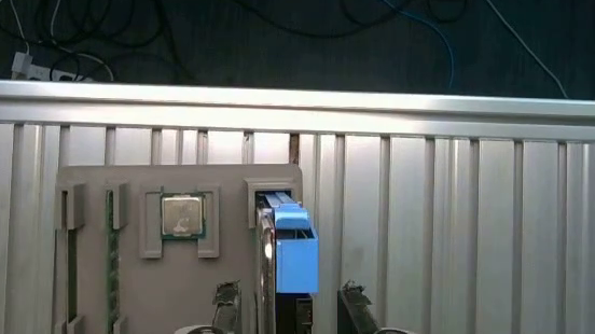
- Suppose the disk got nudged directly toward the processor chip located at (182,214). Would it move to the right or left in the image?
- Left.
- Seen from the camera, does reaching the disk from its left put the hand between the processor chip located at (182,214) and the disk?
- Yes.
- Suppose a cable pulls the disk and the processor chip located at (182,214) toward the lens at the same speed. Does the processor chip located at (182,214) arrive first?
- No.
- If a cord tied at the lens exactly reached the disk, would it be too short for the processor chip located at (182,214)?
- Yes.
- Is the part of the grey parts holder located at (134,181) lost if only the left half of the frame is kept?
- No.
